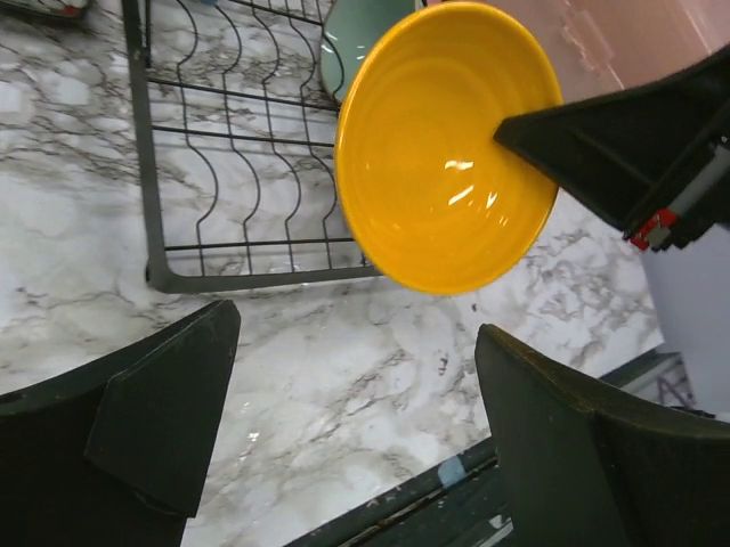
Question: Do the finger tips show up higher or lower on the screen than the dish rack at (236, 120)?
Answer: lower

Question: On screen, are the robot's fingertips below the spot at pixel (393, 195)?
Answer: yes

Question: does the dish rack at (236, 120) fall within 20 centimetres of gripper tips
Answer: no

